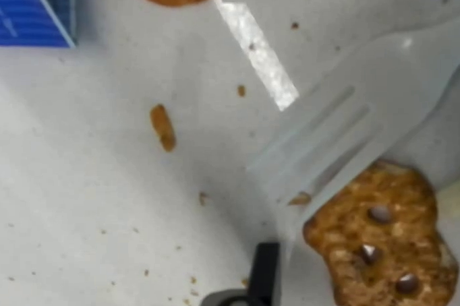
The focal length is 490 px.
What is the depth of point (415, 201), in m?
0.151
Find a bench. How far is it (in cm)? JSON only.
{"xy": [65, 176], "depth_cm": 15.6}
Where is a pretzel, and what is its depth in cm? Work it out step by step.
Pixel: (391, 240)
Edges: (330, 276), (436, 224)
Size in pixels = sqrt((436 - 330)^2 + (276 - 224)^2) = 118 px
Real size ≈ 3.7 cm
Distance from the camera = focal length * real size / size in pixels = 490 * 3.7 / 118 = 15.4 cm
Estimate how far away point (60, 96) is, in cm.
14.6
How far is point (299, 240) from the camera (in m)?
0.161
